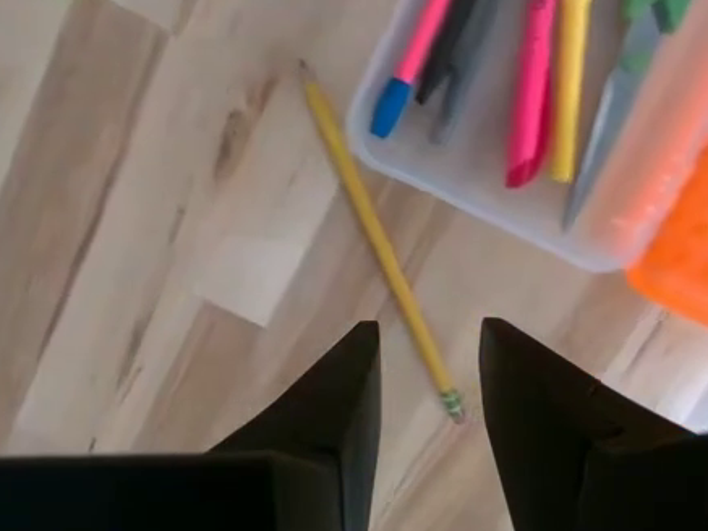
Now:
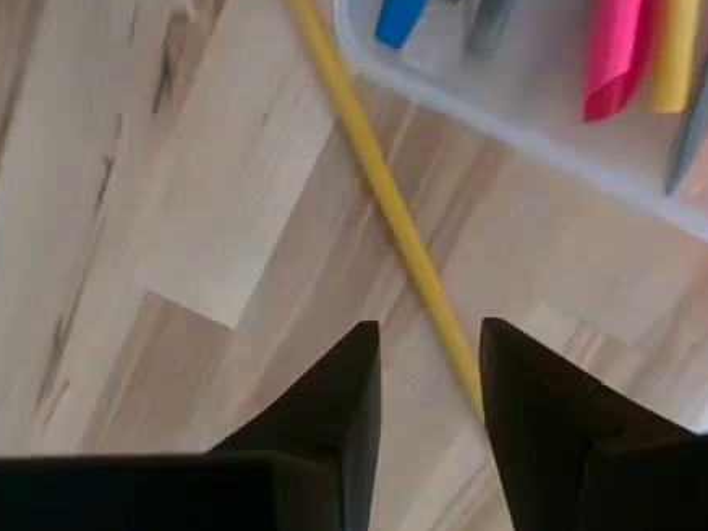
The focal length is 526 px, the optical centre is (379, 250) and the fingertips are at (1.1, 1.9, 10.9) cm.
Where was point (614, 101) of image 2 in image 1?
[525, 174]
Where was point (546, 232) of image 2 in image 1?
[482, 263]
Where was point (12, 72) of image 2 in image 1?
[117, 147]
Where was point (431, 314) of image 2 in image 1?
[406, 317]
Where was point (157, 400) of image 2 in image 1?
[207, 380]
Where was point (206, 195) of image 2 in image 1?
[249, 232]
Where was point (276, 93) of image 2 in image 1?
[300, 162]
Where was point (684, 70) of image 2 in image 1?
[568, 155]
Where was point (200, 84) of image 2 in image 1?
[248, 157]
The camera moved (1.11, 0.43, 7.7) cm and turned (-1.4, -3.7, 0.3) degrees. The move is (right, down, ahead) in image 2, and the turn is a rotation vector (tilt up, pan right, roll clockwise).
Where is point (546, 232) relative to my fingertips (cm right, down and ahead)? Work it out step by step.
In image 1: (482, 263)
Lens distortion: small
Corrected for the turn = (482, 263) rotated by (1.4, 3.7, -0.3) degrees = (518, 250)
Parallax in x = 518 − 546 = -28 px
Pixels from centre = 518 − 379 = 139 px
Depth = (focal length × move right − pixels from centre × move ahead) ÷ parallax = (526 × 1.11 − 139 × 7.7) ÷ (-28) = (583.86 − 1070.3) ÷ (-28) = -486.44 ÷ (-28) = 17.4 cm
Right of the camera = (x − centre x) × depth ÷ focal length = (546 − 379) × 17.4 ÷ 526 = 5.5 cm
Down from the camera = (y − centre y) × depth ÷ focal length = (232 − 250) × 17.4 ÷ 526 = -0.6 cm
Offset = (right, down, depth) − fingertips = (5.5, -0.6, 17.4) − (1.1, 1.9, 10.9) = (4.4, -2.5, 6.5) cm
Would closing now pinch that exact spot? no
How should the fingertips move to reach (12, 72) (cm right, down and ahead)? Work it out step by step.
In image 1: (117, 147)
Lens distortion: small
Corrected for the turn = (117, 147) rotated by (1.4, 3.7, -0.3) degrees = (156, 138)
Parallax in x = 156 − 12 = 144 px
Pixels from centre = 156 − 379 = -223 px
Depth = (focal length × move right − pixels from centre × move ahead) ÷ parallax = (526 × 1.11 − (-223) × 7.7) ÷ 144 = (583.86 − (-1717.1)) ÷ 144 = 2300.96 ÷ 144 = 16.0 cm
Right of the camera ≈ -11.4 cm
Down from the camera ≈ -5.5 cm
Offset = (right, down, depth) − fingertips = (-11.4, -5.5, 16.0) − (1.1, 1.9, 10.9) = (-12.5, -7.4, 5.1) cm
Would closing now pinch that exact spot? no
